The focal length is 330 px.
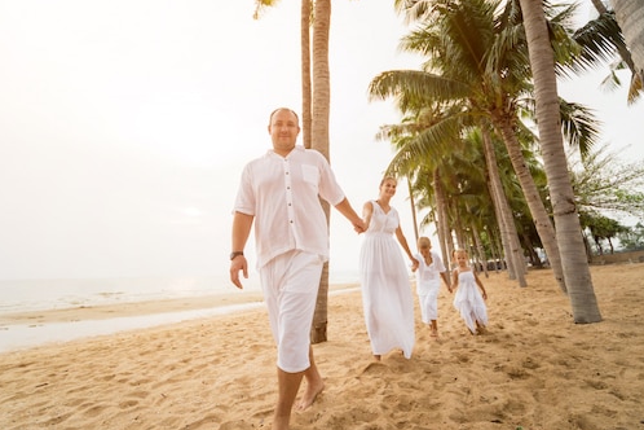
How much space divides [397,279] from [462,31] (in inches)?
382

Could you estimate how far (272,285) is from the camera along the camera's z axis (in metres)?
2.51

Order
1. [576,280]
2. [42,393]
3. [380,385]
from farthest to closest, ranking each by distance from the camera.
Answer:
[576,280], [42,393], [380,385]

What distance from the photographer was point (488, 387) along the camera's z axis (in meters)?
2.90

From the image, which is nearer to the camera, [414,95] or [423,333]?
[423,333]

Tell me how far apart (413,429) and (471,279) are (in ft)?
12.6

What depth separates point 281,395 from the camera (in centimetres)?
229

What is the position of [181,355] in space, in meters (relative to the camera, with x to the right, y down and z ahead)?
(-2.20, 2.18, 5.24)

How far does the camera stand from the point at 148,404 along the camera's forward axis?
3179 millimetres

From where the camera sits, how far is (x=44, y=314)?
599 inches

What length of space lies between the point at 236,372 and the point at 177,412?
3.62 feet

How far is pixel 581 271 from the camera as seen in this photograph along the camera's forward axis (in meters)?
4.92

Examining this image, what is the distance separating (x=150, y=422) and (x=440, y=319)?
5.93 m

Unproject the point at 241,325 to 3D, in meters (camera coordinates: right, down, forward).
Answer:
(-2.04, 2.75, 8.41)

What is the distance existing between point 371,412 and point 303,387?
2.89ft

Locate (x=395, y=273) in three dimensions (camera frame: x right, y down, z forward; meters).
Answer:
(0.87, 0.69, 4.00)

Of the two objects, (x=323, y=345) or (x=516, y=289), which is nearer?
(x=323, y=345)

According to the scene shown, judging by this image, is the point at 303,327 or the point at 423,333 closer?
the point at 303,327

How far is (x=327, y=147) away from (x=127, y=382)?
14.0ft

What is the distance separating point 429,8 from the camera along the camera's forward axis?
10549mm

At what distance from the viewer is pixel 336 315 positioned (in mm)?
9228

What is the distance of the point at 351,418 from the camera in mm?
2498

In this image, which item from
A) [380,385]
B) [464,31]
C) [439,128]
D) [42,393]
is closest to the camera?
[380,385]
